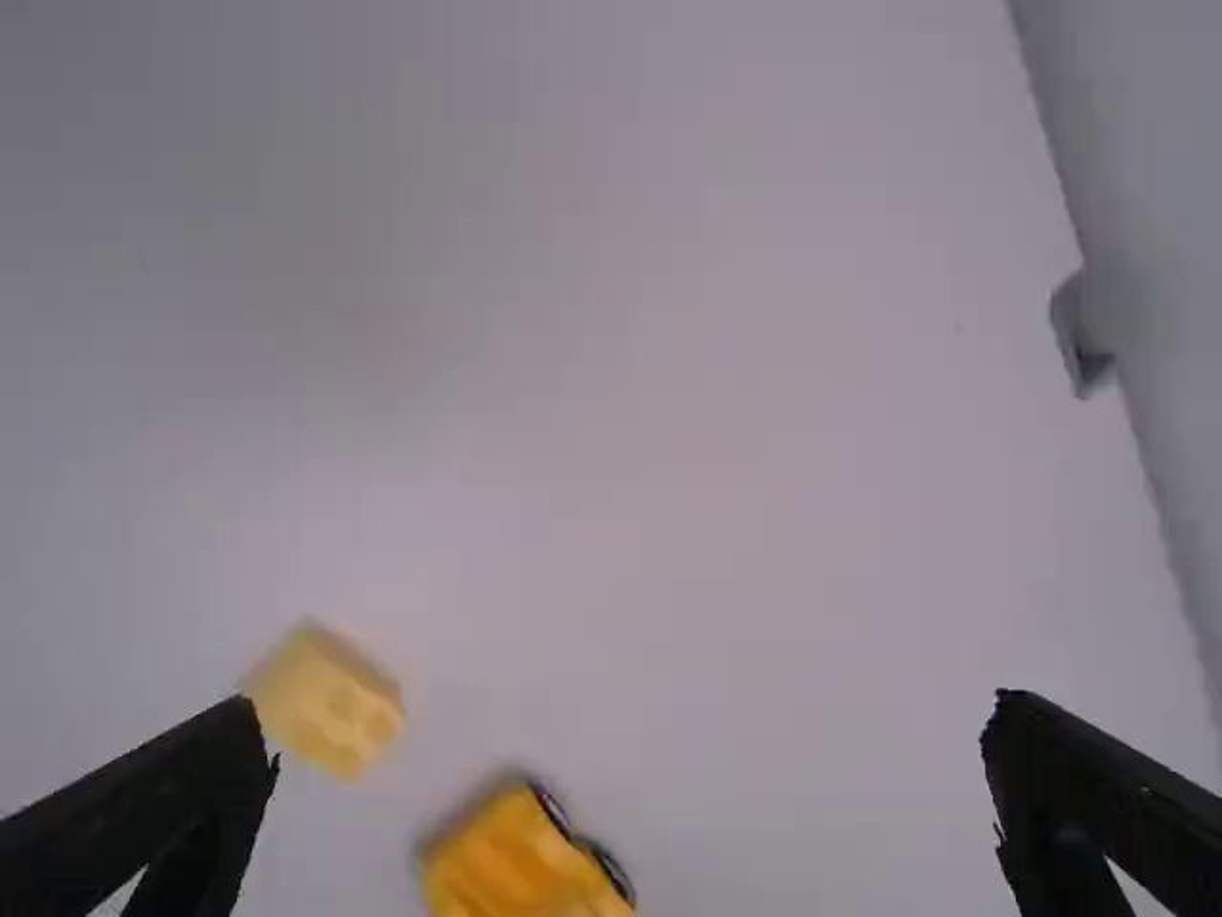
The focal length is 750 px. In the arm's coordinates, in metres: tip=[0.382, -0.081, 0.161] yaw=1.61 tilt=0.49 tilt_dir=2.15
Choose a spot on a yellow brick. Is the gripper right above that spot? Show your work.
Yellow brick: pixel (329, 705)
Where the gripper would land: (407, 463)
Gap right in the picture ≈ -0.034 m
Gap up in the picture ≈ -0.079 m
Picture right, in the arm's axes = (cos(yaw), sin(yaw)) = (cos(1.61), sin(1.61)) = (-0.039, 0.999)
Picture up, in the arm's axes = (-sin(yaw), cos(yaw)) = (-0.999, -0.039)
Move = gap right × picture right + gap up × picture up = -0.034 × (-0.039, 0.999) + (-0.079) × (-0.999, -0.039) = (0.080, -0.031) m
Goal = tip + move = (0.382, -0.081) + (0.080, -0.031) = (0.462, -0.112) m
Distance to move = √(0.080² + (-0.031)²) = 0.086 m
Lined up (within 0.02 m)? 0.086 ≥ 0.02, so no
